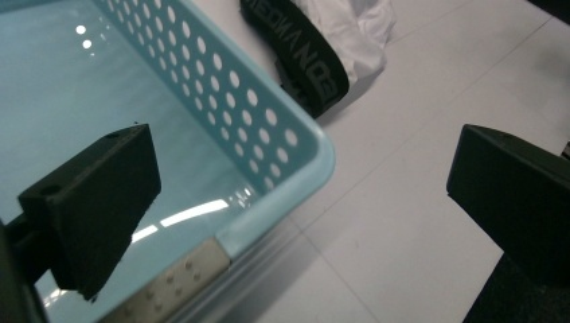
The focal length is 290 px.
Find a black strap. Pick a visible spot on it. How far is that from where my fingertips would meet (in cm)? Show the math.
Where the fingertips would meet: at (298, 148), depth ≈ 10.8 cm
Black strap: at (309, 61), depth ≈ 22.1 cm
Ahead = object depth − fingertip depth = 22.1 − 10.8 = 11.3 cm
Right of the fingertips ≈ 1.4 cm
Down from the fingertips ≈ -7.1 cm
Total distance = √(ahead² + right² + down²) = √(11.3² + 1.4² + (-7.1)²) = 13.4 cm
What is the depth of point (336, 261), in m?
0.188
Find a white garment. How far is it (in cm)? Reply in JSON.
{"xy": [352, 23], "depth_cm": 25.0}
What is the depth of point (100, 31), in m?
0.238
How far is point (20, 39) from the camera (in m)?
0.217
